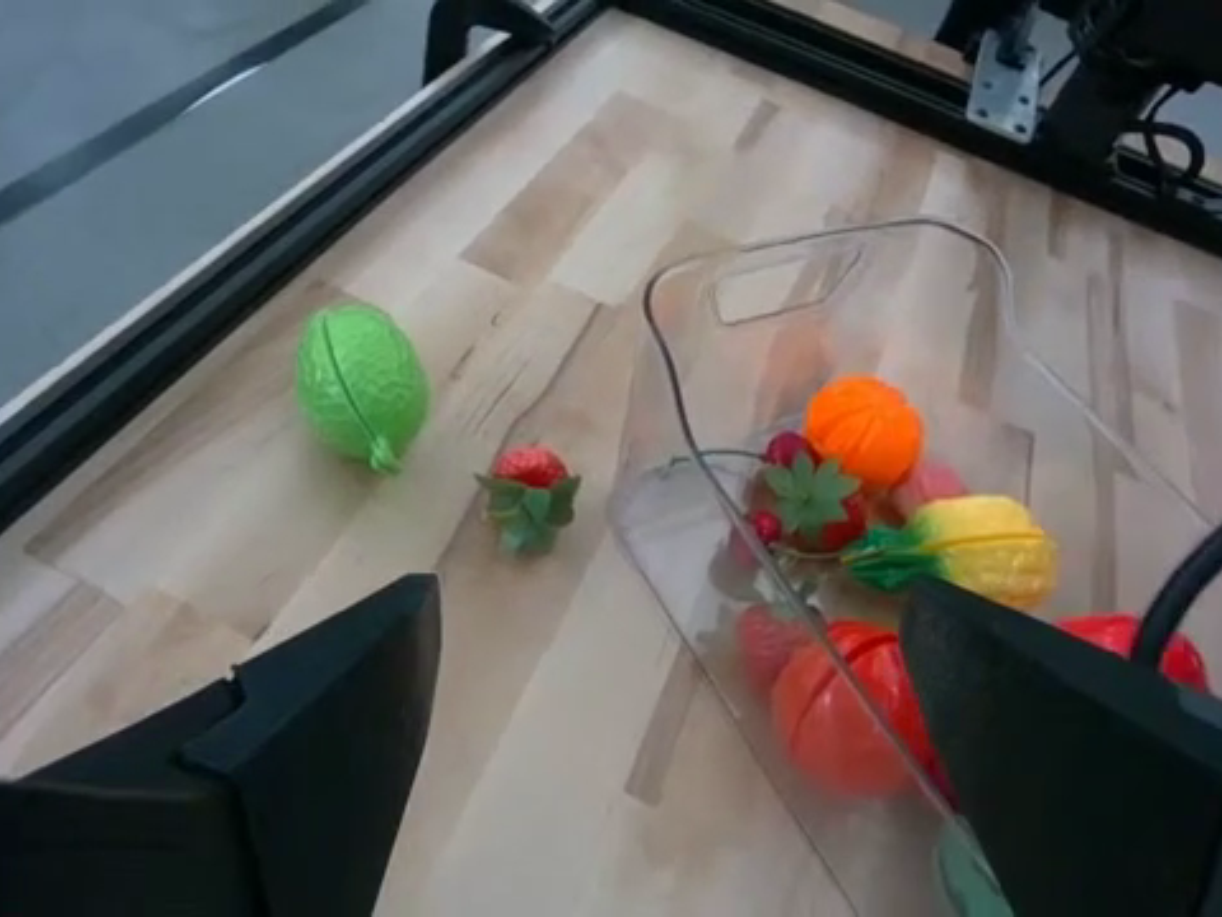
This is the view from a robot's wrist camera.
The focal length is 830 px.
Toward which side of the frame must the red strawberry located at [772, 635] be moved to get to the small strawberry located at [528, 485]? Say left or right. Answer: Left
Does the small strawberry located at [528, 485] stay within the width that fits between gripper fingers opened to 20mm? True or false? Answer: False
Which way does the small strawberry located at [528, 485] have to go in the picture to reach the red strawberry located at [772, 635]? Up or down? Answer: Down
